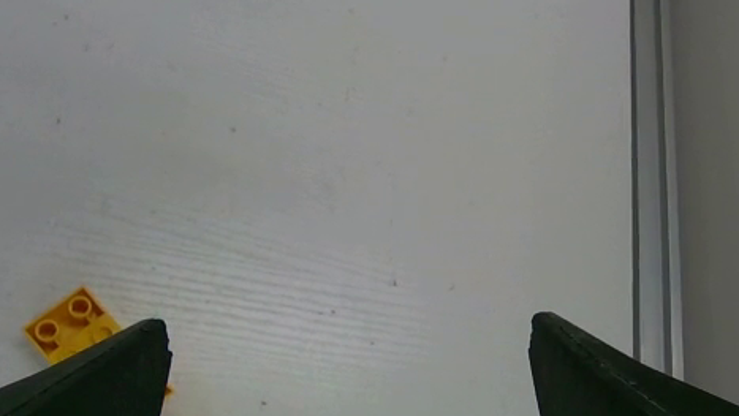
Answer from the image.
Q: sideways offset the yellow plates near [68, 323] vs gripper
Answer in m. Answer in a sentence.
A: The off-center distance of the yellow plates near [68, 323] from the gripper centerline is 0.126 m to the left.
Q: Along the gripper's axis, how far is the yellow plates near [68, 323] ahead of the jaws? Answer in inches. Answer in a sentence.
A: Along where the gripper points, the separation between its tips and the yellow plates near [68, 323] is 2.7 in.
